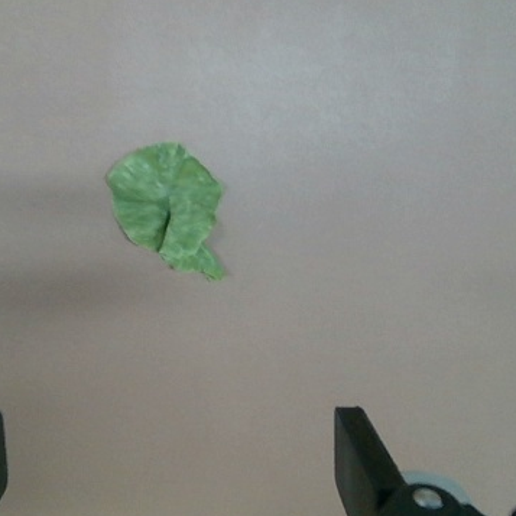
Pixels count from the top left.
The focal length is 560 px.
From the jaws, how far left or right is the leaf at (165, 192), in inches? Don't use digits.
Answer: One inch left
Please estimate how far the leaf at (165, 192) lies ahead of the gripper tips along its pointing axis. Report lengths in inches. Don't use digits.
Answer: Fifteen inches
